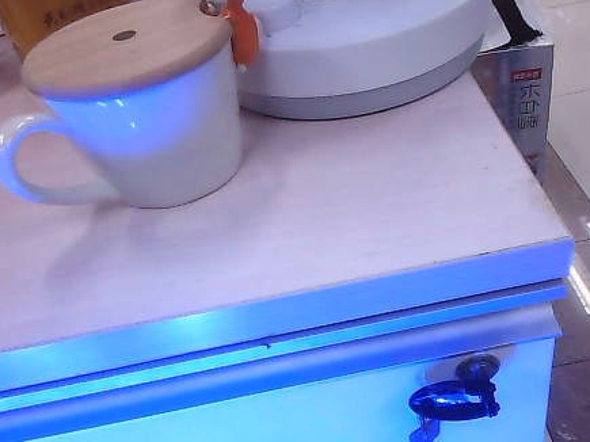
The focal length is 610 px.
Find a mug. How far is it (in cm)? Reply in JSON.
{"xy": [160, 143], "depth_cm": 30.4}
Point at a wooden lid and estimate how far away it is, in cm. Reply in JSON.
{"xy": [133, 46], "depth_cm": 30.1}
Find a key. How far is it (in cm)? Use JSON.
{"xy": [422, 437], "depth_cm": 34.6}
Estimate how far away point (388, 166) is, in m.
0.341
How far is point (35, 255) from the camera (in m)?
0.324
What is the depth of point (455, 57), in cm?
38.4
